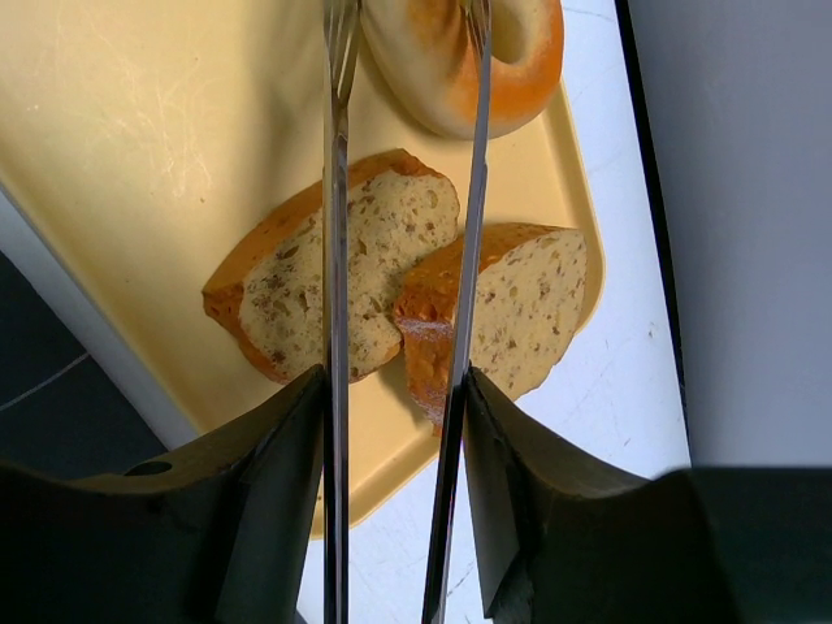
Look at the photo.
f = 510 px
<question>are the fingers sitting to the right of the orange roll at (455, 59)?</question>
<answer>no</answer>
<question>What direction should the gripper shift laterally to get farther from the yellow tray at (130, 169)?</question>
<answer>right</answer>
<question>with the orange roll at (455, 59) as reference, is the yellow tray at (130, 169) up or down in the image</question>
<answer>down</answer>
